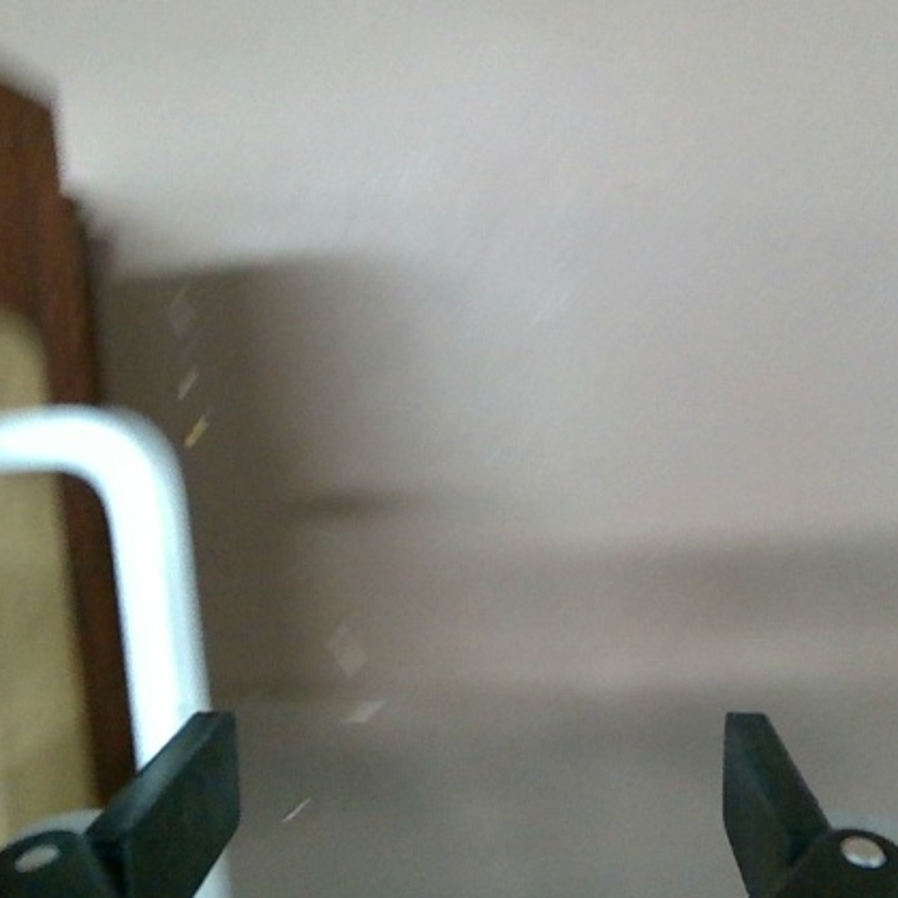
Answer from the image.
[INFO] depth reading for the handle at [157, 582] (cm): 16
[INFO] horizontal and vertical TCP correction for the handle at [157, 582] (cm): 6 left, 3 up
